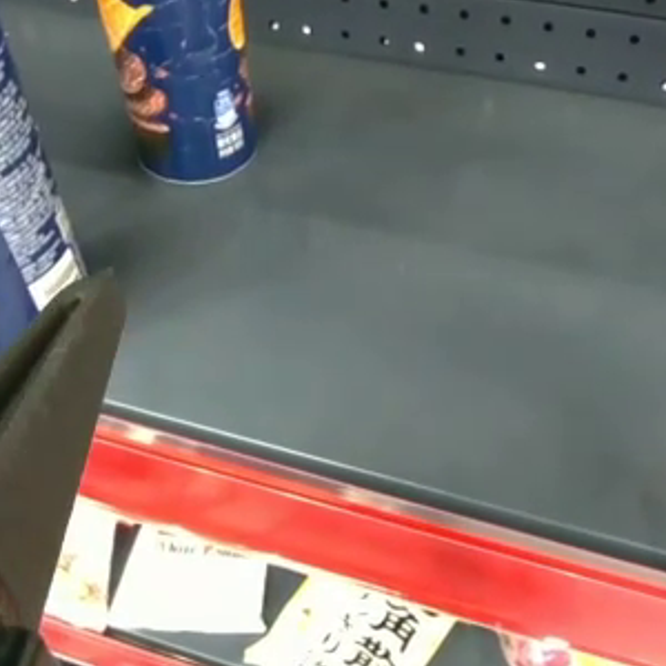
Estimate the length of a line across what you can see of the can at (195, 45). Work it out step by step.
Actual span: about 6.3 cm
Endpoints: (112, 55), (245, 40)
Span in the image = sqrt((245 - 112)^2 + (55 - 40)^2) = 134 px
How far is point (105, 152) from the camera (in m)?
0.412
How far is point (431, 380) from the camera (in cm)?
31.2
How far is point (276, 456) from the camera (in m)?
0.287
